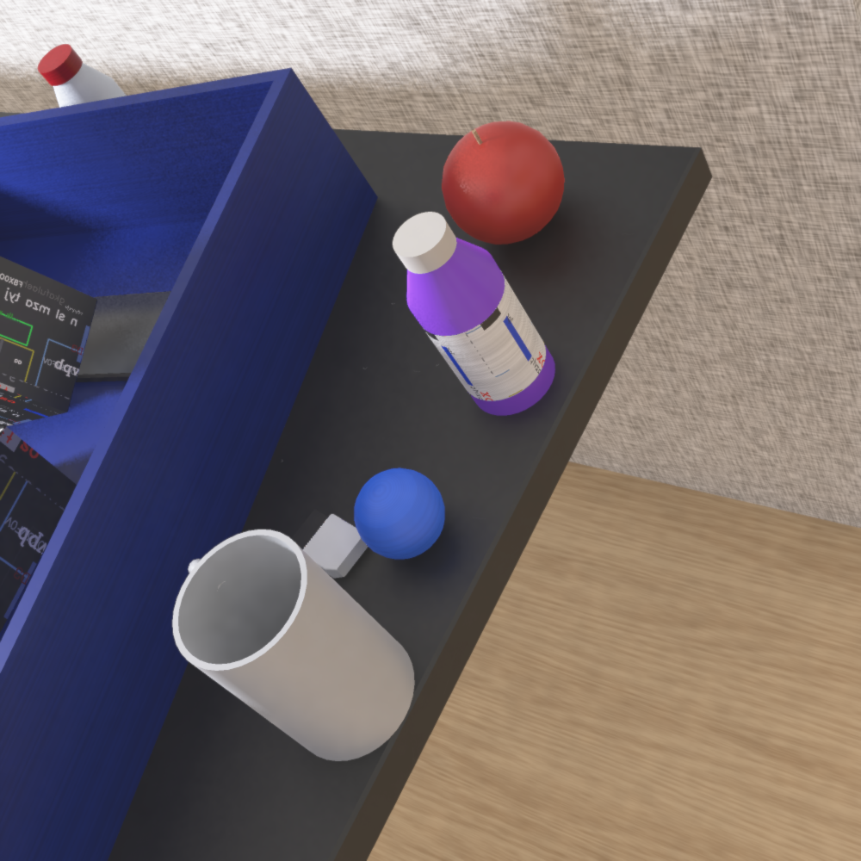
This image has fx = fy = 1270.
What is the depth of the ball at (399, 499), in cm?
66.3
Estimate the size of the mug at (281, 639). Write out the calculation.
Actual size ≈ 13.2 cm
Edges: (197, 558), (385, 740)
Size in the image = √((385 − 197)² + (740 − 558)²) = 262 px
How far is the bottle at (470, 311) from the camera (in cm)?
67.6
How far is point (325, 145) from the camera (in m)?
0.831
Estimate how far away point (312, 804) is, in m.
0.632
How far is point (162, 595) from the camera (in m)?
0.701
